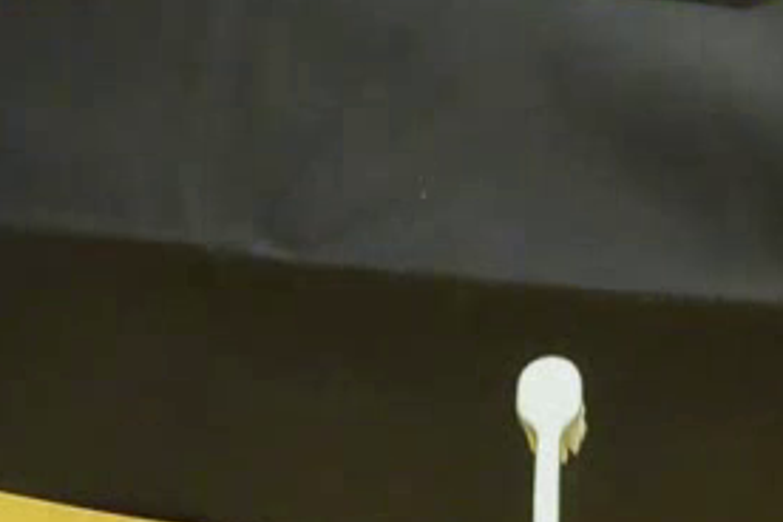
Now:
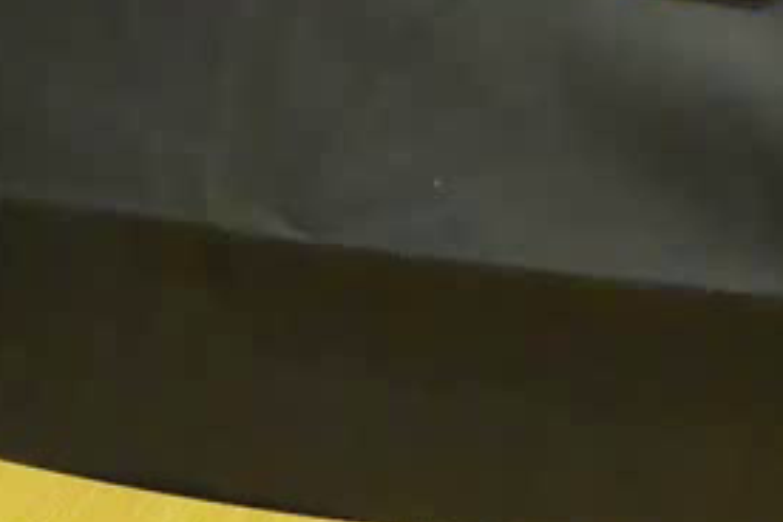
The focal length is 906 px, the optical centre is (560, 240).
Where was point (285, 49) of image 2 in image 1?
[265, 61]
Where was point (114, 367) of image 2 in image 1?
[101, 390]
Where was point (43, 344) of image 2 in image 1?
[28, 368]
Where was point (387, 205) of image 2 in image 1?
[374, 218]
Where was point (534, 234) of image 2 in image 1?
[526, 244]
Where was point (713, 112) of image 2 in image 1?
[706, 114]
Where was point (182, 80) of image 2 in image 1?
[162, 95]
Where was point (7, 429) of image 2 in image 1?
out of view
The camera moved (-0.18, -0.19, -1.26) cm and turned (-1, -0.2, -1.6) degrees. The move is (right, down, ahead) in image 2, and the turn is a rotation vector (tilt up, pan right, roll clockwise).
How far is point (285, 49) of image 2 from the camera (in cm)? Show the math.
In image 1: (265, 61)
Lens distortion: too large to triangulate
Depth by eye ≈ 41.2 cm
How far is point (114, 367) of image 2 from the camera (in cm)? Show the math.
In image 1: (101, 390)
Lens distortion: too large to triangulate
Depth by eye ≈ 42.2 cm
